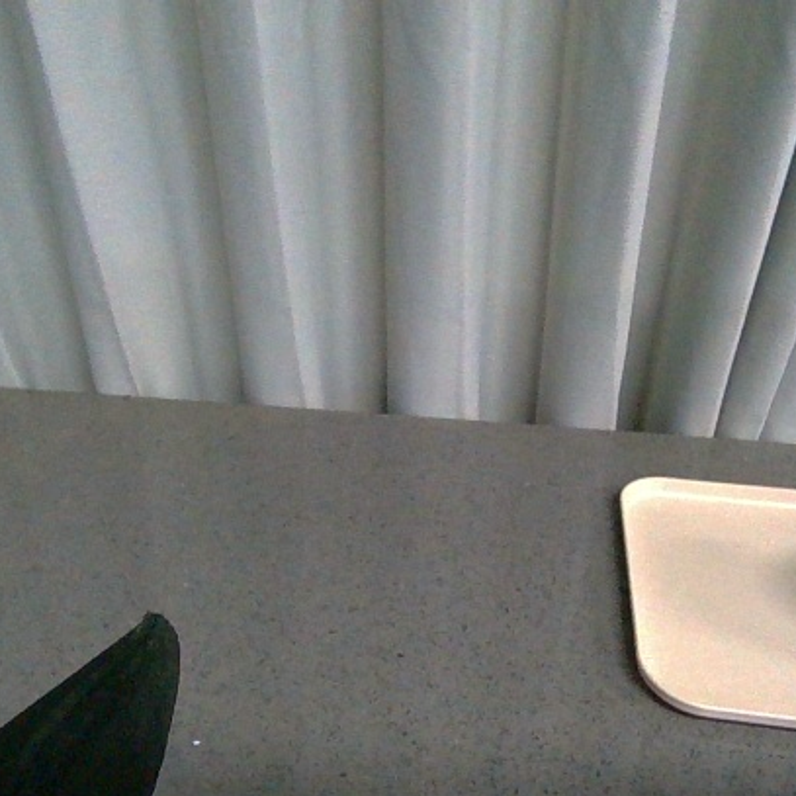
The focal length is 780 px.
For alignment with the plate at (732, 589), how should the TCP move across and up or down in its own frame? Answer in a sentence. Shift 19.2 centimetres right and 23.9 centimetres down.
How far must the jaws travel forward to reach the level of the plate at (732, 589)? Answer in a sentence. I'd say 31.7 centimetres.
